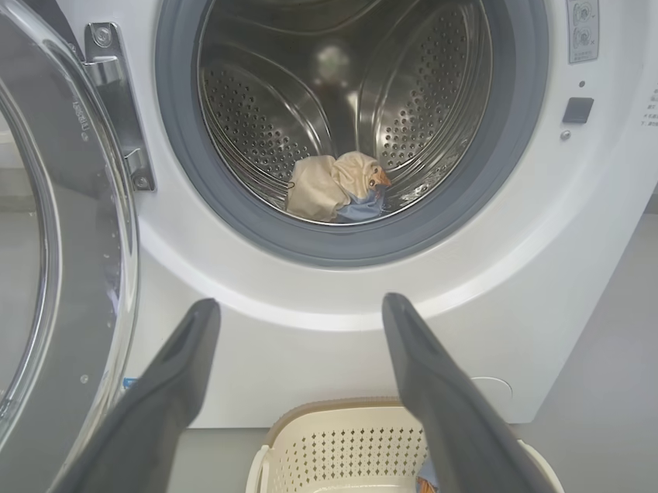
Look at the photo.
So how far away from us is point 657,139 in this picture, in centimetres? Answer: About 35.2 centimetres from the camera.
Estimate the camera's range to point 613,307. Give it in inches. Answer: 33.4 inches or so.
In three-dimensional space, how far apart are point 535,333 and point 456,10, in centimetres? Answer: They're about 51.6 centimetres apart.
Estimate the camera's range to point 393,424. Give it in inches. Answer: That's 18.7 inches.
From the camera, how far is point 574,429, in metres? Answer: Looks like 0.585 metres.
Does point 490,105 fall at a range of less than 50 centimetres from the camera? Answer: Yes
